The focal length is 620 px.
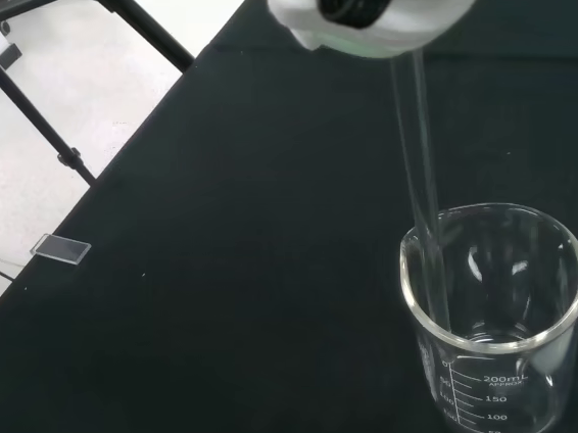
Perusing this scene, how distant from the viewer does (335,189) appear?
1.393 ft

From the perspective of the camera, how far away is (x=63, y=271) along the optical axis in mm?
443

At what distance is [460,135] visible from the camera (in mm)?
427

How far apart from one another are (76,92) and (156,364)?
6.349 feet

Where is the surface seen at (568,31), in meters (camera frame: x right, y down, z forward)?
(0.210, -0.139, 0.469)

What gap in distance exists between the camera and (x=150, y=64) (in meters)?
2.114

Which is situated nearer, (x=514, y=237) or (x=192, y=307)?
(x=514, y=237)

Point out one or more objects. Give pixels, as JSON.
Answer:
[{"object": "clear beaker", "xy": [495, 322]}, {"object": "glass rod", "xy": [418, 158]}]

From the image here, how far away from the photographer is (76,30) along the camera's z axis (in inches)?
95.97

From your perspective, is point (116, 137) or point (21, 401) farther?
point (116, 137)

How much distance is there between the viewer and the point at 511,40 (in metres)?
0.479

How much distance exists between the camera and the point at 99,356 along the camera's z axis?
1.260ft

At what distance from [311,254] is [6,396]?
0.667ft

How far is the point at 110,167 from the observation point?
50.8 cm

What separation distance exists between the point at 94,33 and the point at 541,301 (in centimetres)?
238.5

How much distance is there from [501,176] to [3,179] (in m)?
1.848

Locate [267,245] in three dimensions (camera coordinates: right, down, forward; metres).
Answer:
(-0.014, 0.019, 0.408)

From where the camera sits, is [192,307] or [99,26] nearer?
[192,307]
